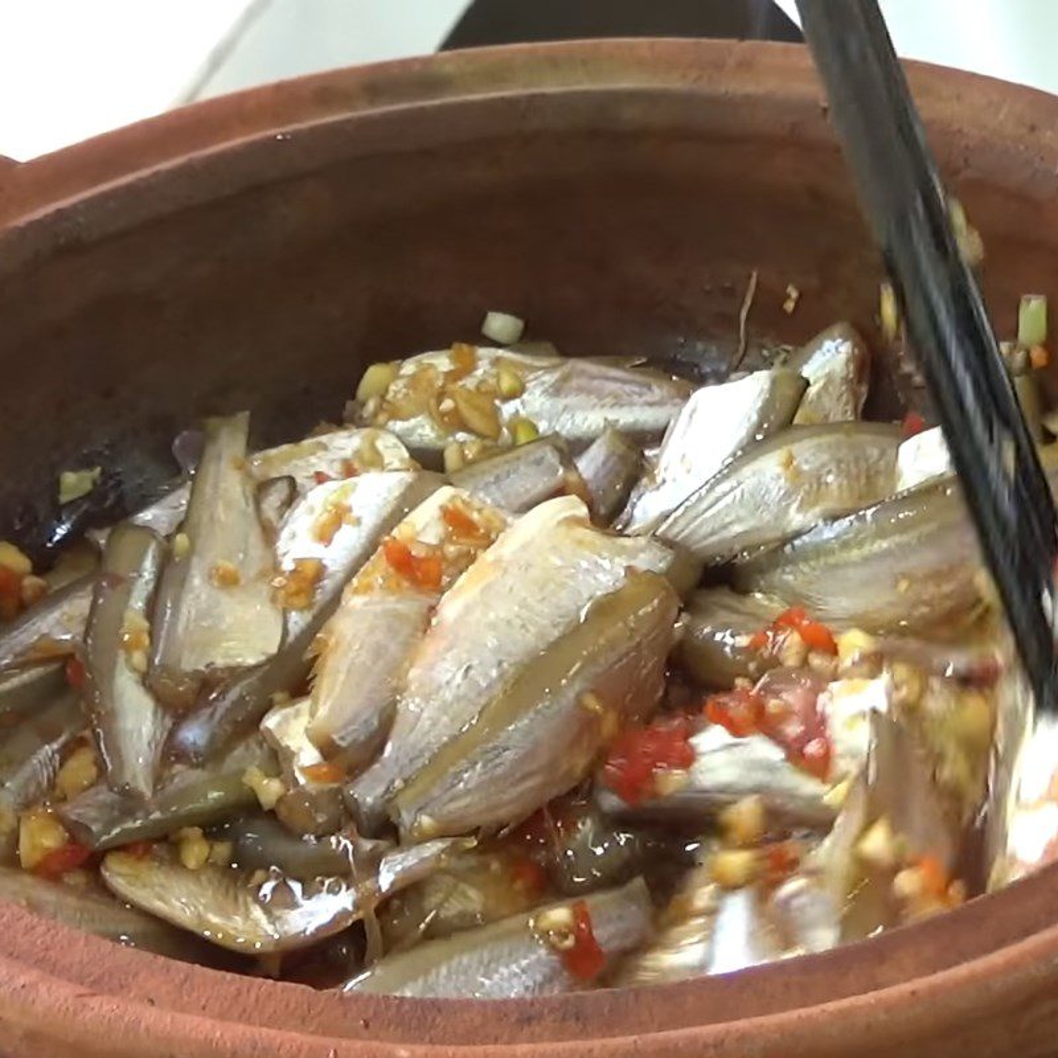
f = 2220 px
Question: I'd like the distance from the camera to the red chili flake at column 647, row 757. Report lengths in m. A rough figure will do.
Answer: 0.36 meters.

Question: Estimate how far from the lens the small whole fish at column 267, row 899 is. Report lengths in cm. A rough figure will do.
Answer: 36 centimeters.

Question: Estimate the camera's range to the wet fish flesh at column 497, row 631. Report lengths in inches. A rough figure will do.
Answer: 14 inches.

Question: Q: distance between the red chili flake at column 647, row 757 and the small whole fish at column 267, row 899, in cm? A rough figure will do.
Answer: 7 centimeters.

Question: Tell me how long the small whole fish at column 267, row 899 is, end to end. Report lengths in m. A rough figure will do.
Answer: 0.06 meters.

